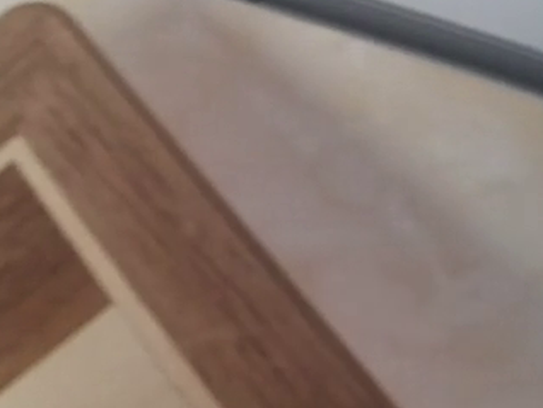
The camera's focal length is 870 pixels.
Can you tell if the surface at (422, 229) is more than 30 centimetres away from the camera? No
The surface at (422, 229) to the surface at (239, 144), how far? ~3.6 centimetres
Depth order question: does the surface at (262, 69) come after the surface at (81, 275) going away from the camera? Yes
